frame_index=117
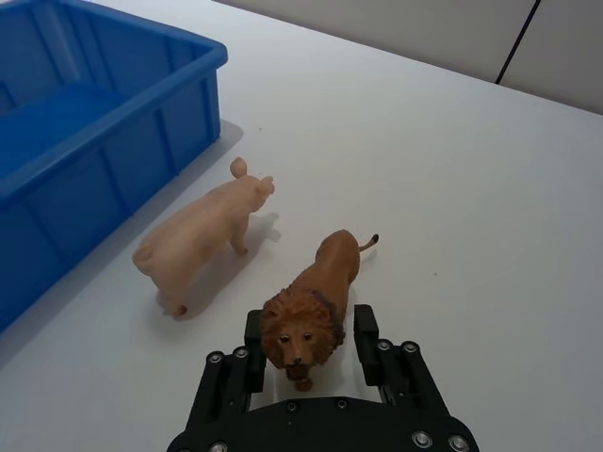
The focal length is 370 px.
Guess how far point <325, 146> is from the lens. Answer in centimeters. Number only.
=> 31.2
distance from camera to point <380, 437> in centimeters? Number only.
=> 9.8
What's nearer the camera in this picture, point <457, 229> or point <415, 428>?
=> point <415, 428>
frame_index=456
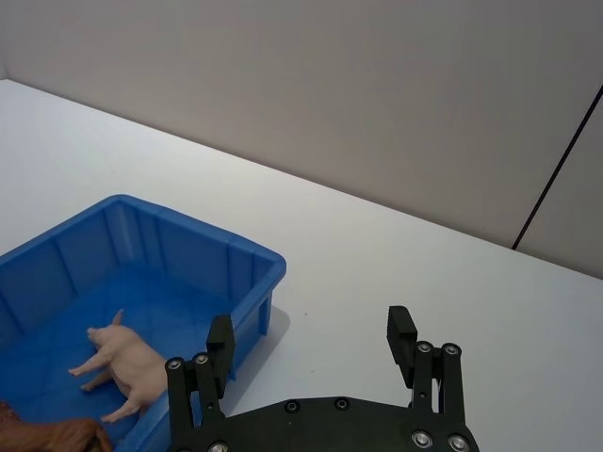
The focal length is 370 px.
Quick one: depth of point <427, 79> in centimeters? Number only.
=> 43.0
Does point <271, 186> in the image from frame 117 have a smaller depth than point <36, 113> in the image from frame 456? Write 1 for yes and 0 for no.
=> 1
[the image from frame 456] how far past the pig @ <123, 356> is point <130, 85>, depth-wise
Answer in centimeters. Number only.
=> 35.8
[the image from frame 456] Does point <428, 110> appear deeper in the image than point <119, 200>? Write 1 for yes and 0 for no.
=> 1
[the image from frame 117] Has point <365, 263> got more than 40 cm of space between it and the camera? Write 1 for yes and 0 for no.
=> 0
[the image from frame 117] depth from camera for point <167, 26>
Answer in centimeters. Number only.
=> 27.0
